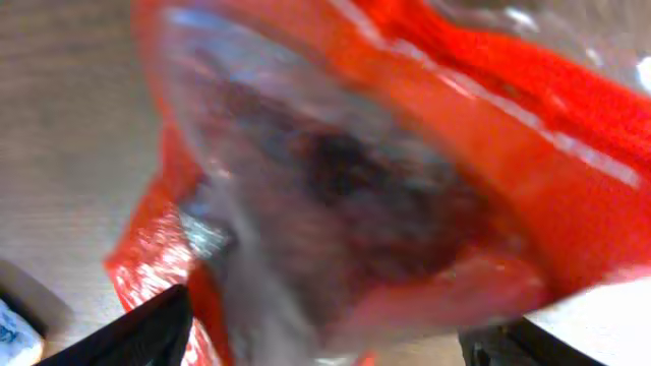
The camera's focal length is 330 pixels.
1. What lateral correction lines the TCP up with the bag near <407, 153>?
1.0 inches to the right
2. how far is the bag near <407, 153> in front of gripper along the direction its pointing
0.7 inches
3. What up/down adjustment of the end effector, in its own frame, centers it on the bag near <407, 153>?
1.5 inches up
